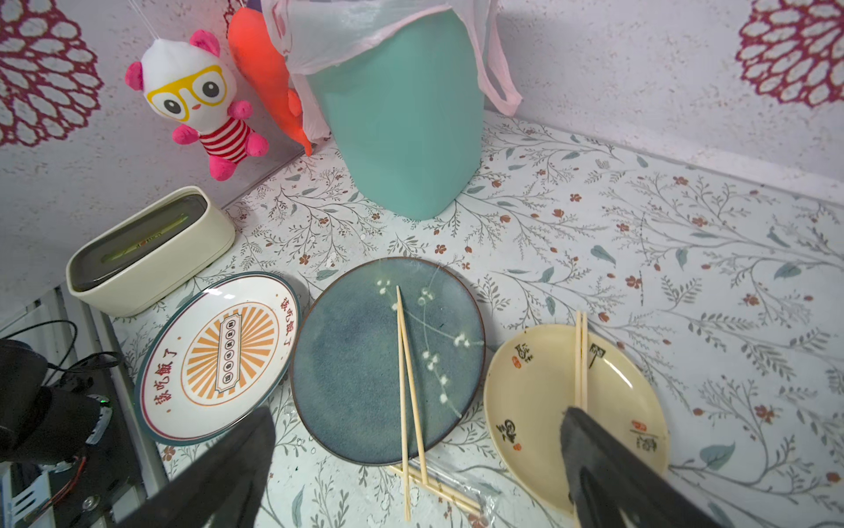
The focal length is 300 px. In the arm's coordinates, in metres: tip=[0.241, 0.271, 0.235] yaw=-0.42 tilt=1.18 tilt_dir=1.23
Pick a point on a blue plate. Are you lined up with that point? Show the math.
Blue plate: at (344, 378)
Going straight down, the gripper lands at: (466, 493)
Offset right in the image ≈ -0.124 m
Offset up in the image ≈ 0.094 m
Image right, in the arm's axes = (cos(yaw), sin(yaw)) = (cos(-0.42), sin(-0.42)) = (0.913, -0.408)
Image up, in the arm's axes = (-sin(yaw), cos(yaw)) = (0.408, 0.913)
Move = offset right * image right + offset up * image up = -0.124 * (0.913, -0.408) + 0.094 * (0.408, 0.913) = (-0.075, 0.136) m
New position = tip + move = (0.241, 0.271) + (-0.075, 0.136) = (0.166, 0.407) m
Distance to move = sqrt((-0.075)^2 + 0.136^2) = 0.155 m
Lined up (within 0.02 m)? 0.155 >= 0.02, so no
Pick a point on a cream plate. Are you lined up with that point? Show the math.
Cream plate: at (218, 356)
Going straight down, the gripper lands at: (466, 493)
Offset right in the image ≈ -0.298 m
Offset up in the image ≈ 0.128 m
Image right, in the arm's axes = (cos(yaw), sin(yaw)) = (cos(-0.42), sin(-0.42)) = (0.913, -0.408)
Image up, in the arm's axes = (-sin(yaw), cos(yaw)) = (0.408, 0.913)
Move = offset right * image right + offset up * image up = -0.298 * (0.913, -0.408) + 0.128 * (0.408, 0.913) = (-0.220, 0.238) m
New position = tip + move = (0.241, 0.271) + (-0.220, 0.238) = (0.021, 0.509) m
Distance to move = sqrt((-0.220)^2 + 0.238^2) = 0.324 m
Lined up (within 0.02 m)? 0.324 >= 0.02, so no
